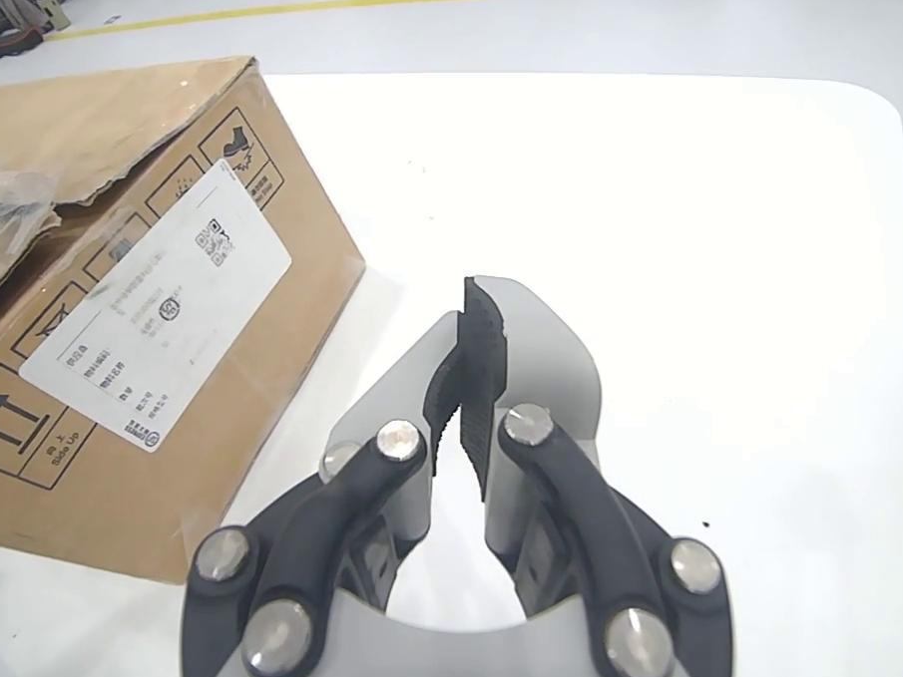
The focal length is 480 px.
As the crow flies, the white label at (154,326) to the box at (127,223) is 0.048 m.
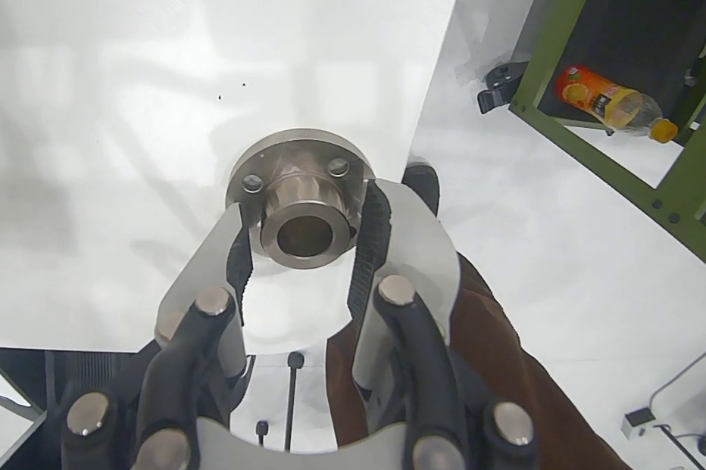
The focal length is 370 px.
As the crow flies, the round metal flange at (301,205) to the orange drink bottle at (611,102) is 0.638 m.
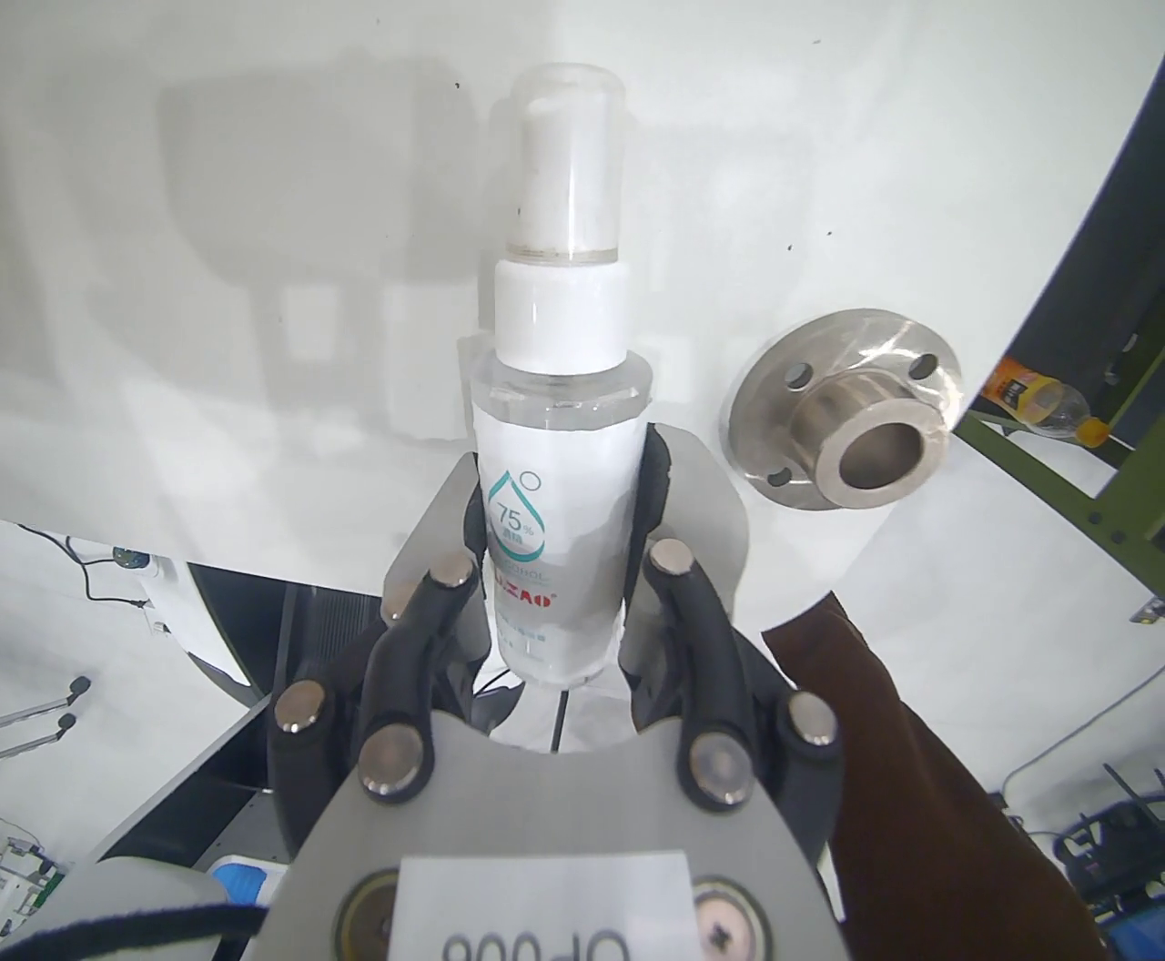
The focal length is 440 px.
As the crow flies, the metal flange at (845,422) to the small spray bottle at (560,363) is 0.063 m.
